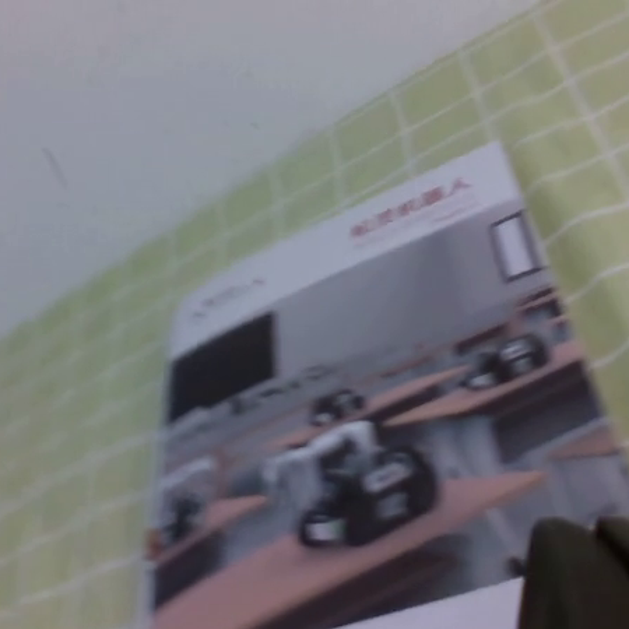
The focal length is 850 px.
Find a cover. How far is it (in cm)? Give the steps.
Position in the image: (382, 408)
Opposite edges: (158, 494), (572, 332)
Apparent size = sqrt((572 - 158)**2 + (494 - 332)**2) = 445 px
True size ~ 21.1 cm
Distance from the camera = focal length * true size / apparent size = 850 * 21.1 / 445 = 40.3 cm
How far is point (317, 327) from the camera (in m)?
0.432
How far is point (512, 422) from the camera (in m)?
0.330
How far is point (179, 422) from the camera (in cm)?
45.3
